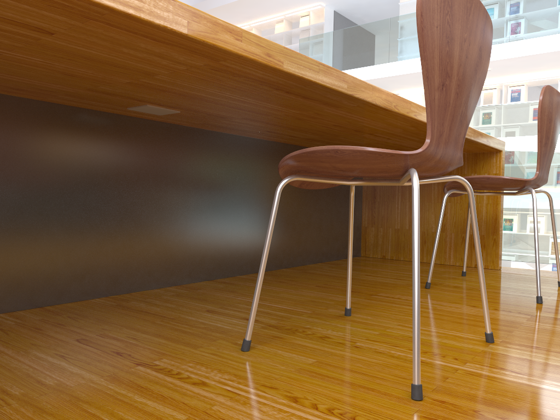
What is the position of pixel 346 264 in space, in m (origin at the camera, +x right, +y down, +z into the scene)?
(0.32, 0.27, 2.34)

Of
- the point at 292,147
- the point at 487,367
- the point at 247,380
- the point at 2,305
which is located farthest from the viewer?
the point at 292,147

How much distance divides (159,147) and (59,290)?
544 mm

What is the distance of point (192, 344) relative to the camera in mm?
1008

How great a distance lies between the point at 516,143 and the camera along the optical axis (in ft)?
7.70

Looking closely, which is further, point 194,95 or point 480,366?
point 194,95

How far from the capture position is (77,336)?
1050 mm

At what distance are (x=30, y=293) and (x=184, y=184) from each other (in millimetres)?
606

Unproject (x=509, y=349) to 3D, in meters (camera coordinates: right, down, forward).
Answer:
(0.49, 0.29, 1.02)

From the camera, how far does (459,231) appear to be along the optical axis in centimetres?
238

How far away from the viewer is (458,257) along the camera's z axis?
2386mm

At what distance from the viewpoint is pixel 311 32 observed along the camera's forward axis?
33.5 feet

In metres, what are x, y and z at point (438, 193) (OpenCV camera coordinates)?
(0.80, -0.08, 2.44)

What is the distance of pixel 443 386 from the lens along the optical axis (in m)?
0.81

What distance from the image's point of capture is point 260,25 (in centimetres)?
1110

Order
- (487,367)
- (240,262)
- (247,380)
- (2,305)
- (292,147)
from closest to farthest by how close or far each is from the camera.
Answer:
(247,380)
(487,367)
(2,305)
(240,262)
(292,147)

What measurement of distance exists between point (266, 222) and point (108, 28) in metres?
1.38

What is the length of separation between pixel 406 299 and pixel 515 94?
736 cm

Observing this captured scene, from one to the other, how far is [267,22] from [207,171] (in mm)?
10000

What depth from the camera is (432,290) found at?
170 centimetres

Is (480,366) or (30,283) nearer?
(480,366)

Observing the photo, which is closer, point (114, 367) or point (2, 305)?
point (114, 367)

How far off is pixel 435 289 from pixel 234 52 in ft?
4.00
